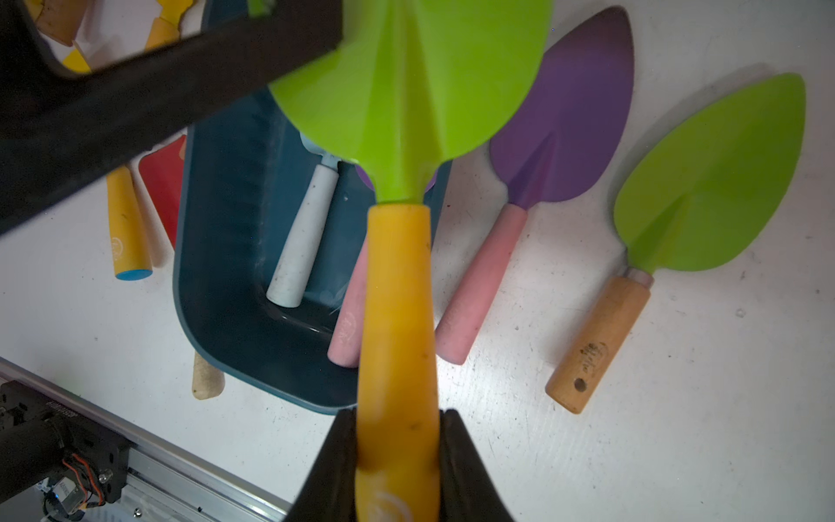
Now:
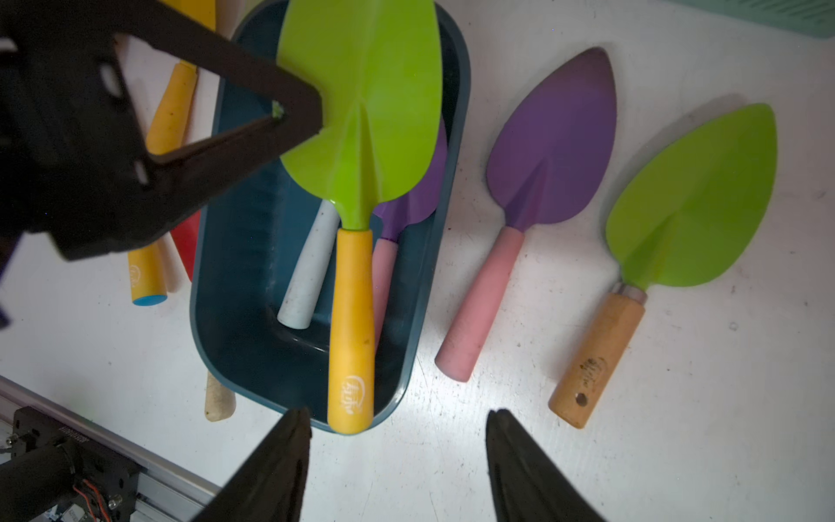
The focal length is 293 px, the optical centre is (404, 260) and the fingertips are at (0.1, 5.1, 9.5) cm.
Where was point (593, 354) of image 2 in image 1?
[594, 338]
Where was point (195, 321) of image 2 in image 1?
[179, 297]
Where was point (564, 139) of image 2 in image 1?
[575, 110]
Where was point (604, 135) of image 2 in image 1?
[618, 106]
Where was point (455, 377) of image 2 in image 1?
[450, 359]
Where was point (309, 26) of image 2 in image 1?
out of view
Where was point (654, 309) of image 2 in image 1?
[659, 294]
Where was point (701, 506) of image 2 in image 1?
[693, 491]
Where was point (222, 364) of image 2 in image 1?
[209, 342]
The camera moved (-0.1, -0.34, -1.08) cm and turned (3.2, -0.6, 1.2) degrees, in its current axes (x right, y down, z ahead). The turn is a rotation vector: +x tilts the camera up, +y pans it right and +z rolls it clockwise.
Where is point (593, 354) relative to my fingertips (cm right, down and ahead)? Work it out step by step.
In image 1: (594, 338)
Lens distortion: small
Corrected for the turn = (594, 338) rotated by (-3.2, 0.6, -1.2) degrees = (603, 352)
Shift in x = 603 − 593 = 10 px
Pixels from centre = 603 − 404 = 199 px
Depth = (focal length × move right − pixels from centre × move ahead) / shift = (293 × (-0.1) − 199 × (-1.08)) / 10 = (-29.3 − (-214.92)) / 10 = 185.62 / 10 = 18.6 cm
Right of the camera ≈ 12.1 cm
Down from the camera ≈ 5.6 cm
From the fingertips = (right, down, depth) − fingertips = (12.1, 5.6, 18.6) − (0.1, 5.1, 9.5) = (12.0, 0.5, 9.1) cm
Between the fingers? no
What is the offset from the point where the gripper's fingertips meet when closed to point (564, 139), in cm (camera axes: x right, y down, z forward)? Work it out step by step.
In image 1: (575, 110)
Lens distortion: small
Corrected for the turn = (575, 110) rotated by (-3.2, 0.6, -1.2) degrees = (572, 126)
Shift in y = 126 − 139 = -13 px
Pixels from centre = 126 − 260 = -134 px
Depth = (focal length × move down − pixels from centre × move ahead) / shift = (293 × (-0.34) − (-134) × (-1.08)) / (-13) = (-99.62 − 144.72) / (-13) = -244.34 / (-13) = 18.8 cm
Right of the camera ≈ 10.4 cm
Down from the camera ≈ -7.3 cm
From the fingertips = (right, down, depth) − fingertips = (10.4, -7.3, 18.8) − (0.1, 5.1, 9.5) = (10.3, -12.4, 9.3) cm
Between the fingers? no
